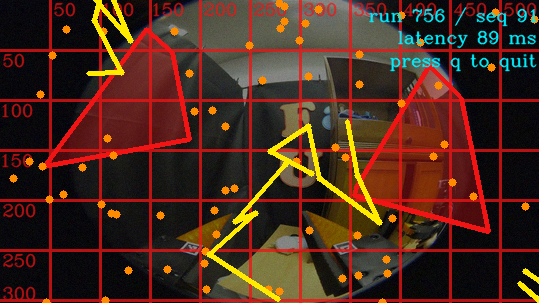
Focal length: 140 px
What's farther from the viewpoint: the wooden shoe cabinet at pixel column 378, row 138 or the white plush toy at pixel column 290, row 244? The white plush toy
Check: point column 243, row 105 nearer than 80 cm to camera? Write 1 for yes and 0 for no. 0
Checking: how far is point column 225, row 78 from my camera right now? 86.3 cm
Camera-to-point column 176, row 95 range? 46.9 cm
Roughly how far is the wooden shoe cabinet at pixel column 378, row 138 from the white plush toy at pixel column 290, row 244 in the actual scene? 67.6 cm
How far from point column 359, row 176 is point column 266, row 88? 113.8 cm
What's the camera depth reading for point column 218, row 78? 76.9 cm
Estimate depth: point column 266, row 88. 114.2 cm
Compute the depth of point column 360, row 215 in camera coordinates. 35.4 cm
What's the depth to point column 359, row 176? 36.9 cm
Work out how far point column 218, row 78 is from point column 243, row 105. 43.0 cm
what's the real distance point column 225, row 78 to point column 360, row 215 123.2 cm
